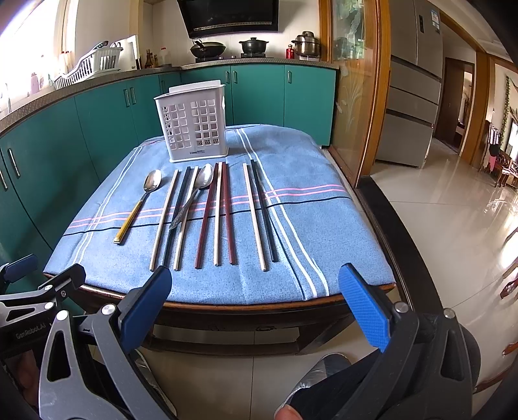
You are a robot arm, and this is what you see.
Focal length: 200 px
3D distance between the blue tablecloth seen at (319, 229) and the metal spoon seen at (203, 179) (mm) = 209
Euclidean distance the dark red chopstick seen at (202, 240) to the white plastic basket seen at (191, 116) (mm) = 264
